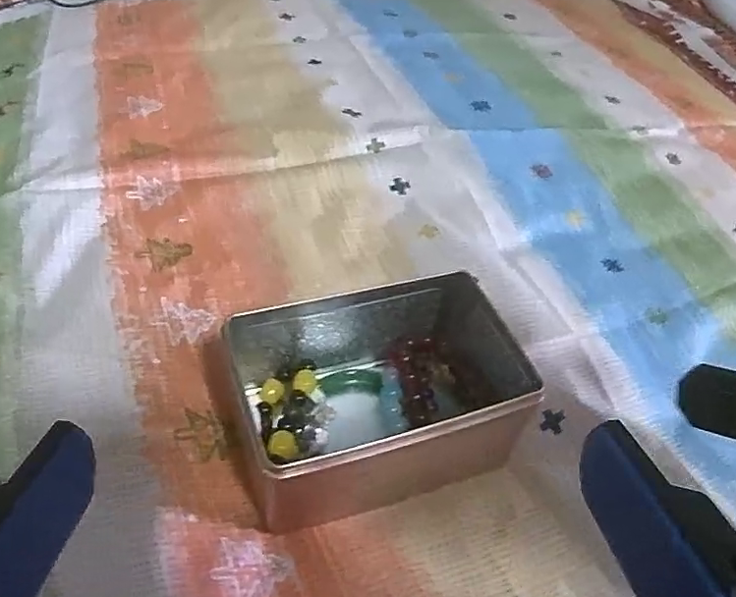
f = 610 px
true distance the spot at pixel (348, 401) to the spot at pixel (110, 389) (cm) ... 13.6
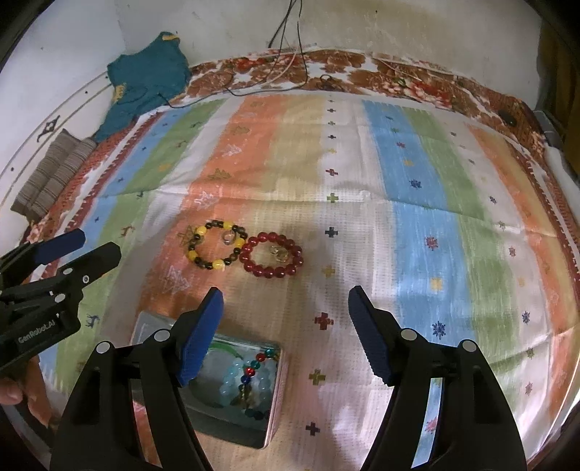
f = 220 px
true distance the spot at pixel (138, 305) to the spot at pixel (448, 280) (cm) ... 39.7
